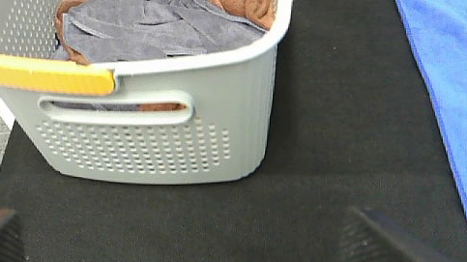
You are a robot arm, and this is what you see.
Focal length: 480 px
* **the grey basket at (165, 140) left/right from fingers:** Left by 0.4 in
